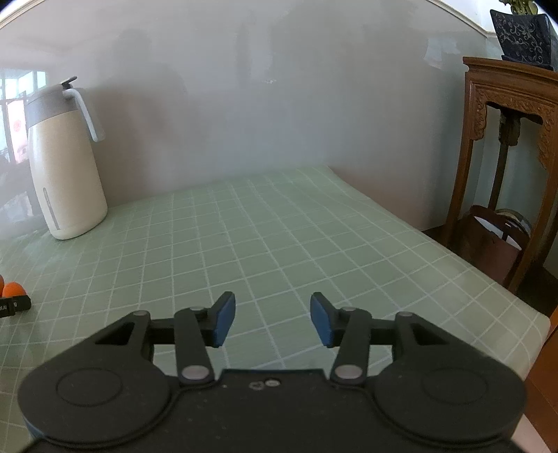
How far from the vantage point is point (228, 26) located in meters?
0.374

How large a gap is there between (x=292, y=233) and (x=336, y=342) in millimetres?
235

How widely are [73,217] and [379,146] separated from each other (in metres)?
0.674

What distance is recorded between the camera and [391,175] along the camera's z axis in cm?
64.1

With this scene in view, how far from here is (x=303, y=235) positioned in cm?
31.7

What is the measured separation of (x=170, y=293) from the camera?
0.239 metres

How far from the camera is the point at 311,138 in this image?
53.4 cm

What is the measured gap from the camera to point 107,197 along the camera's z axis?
454 millimetres

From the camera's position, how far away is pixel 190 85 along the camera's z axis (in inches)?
16.23

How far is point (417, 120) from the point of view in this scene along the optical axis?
58.9 centimetres

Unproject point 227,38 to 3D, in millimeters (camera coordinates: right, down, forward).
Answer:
(-89, -379, 387)

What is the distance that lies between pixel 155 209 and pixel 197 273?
213 mm

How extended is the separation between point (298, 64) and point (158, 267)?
0.461m

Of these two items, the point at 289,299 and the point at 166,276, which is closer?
the point at 289,299

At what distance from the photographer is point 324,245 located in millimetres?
295

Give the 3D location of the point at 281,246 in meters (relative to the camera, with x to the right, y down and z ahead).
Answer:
(0.009, 0.010, 0.299)

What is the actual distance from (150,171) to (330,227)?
1.191 feet

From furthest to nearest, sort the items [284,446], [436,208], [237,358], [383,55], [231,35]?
[436,208], [383,55], [231,35], [237,358], [284,446]

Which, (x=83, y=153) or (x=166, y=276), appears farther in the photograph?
(x=83, y=153)

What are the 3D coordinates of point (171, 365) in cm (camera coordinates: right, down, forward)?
(-7.6, 9.5, 16.7)

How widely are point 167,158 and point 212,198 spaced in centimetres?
13.6

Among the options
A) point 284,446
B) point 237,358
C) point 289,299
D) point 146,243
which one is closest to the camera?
point 284,446

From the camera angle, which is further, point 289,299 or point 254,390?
point 289,299
